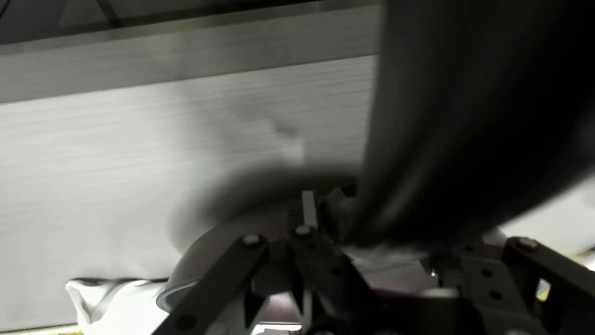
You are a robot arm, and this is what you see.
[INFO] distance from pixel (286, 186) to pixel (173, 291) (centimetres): 10.6
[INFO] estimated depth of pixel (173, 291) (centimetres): 21.7
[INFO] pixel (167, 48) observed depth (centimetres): 17.3
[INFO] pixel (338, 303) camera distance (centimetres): 8.4
